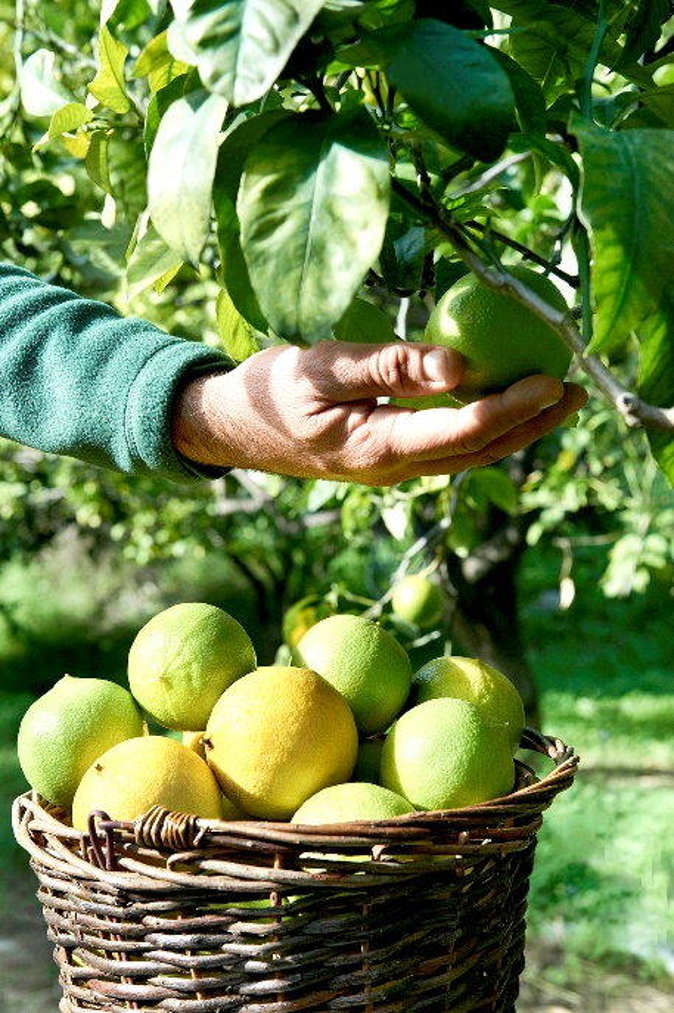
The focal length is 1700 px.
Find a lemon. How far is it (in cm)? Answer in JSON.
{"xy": [280, 739], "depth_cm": 88.3}
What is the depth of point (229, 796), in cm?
90.4
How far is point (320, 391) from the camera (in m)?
0.833
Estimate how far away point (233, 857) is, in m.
0.817
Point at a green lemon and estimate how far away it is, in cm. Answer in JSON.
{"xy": [497, 333], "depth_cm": 78.8}
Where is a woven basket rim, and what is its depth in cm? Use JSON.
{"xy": [365, 830], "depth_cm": 79.8}
